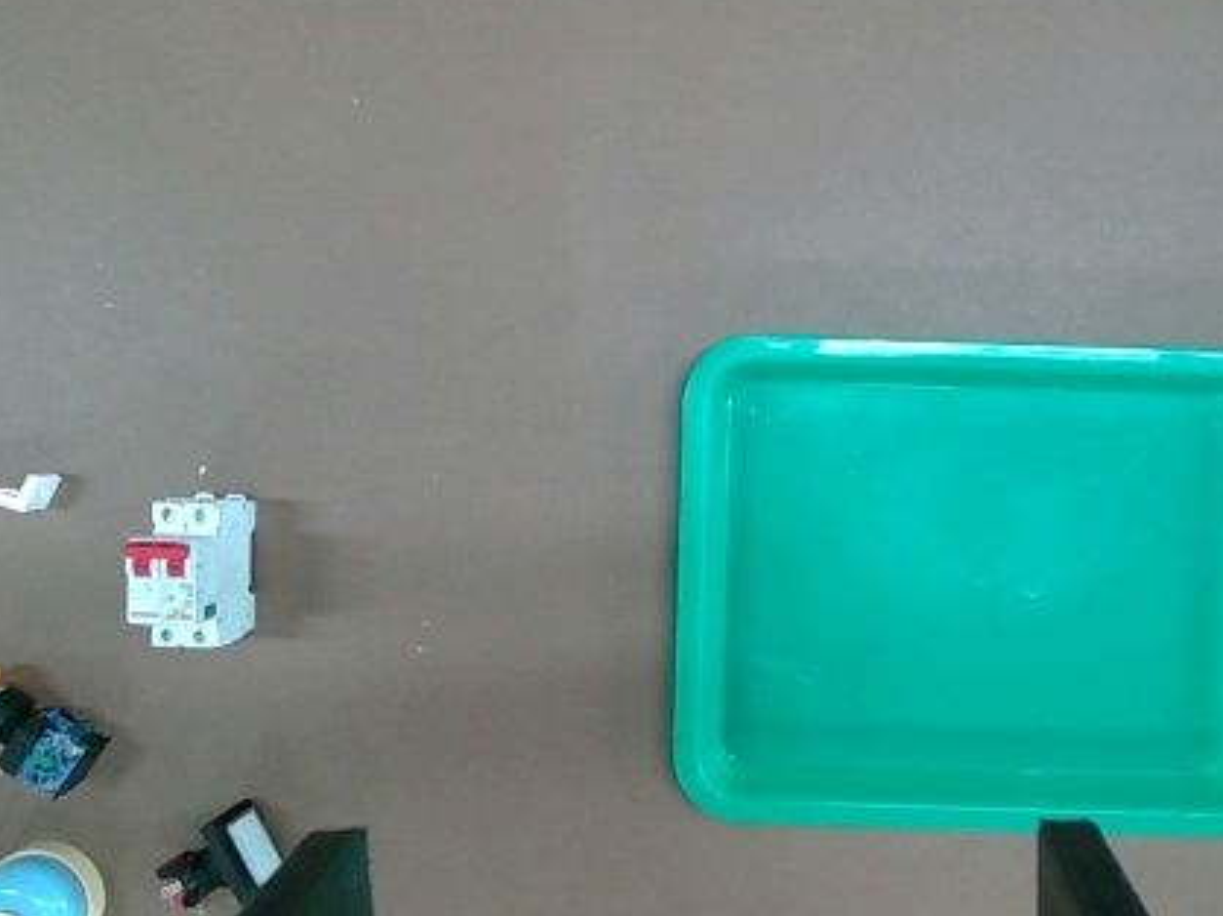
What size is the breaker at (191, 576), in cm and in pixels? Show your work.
Actual span ≈ 7.8 cm
Edge pixels: (191, 498), (191, 648)
Span in pixels = 648 − 498 = 150 px
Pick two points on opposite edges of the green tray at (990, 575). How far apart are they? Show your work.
Actual span ≈ 26.0 cm
Edge pixels: (982, 826), (995, 346)
Span in pixels = √((995 − 982)² + (826 − 346)²) = 480 px
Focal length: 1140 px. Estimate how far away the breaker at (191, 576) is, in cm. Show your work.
Distance = focal length × actual span / span in pixels = 1140 × 7.8 / 150 = 59.3 cm
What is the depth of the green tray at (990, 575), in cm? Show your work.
Distance = focal length × actual span / span in pixels = 1140 × 26.0 / 480 = 61.8 cm
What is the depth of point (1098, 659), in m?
0.632
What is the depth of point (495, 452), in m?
0.633
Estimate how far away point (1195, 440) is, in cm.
62.5
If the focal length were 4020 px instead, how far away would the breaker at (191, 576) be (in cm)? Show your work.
Distance = focal length × actual span / span in pixels = 4020 × 7.8 / 150 = 209.0 cm
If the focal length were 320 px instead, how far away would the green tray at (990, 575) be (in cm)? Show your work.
Distance = focal length × actual span / span in pixels = 320 × 26.0 / 480 = 17.3 cm
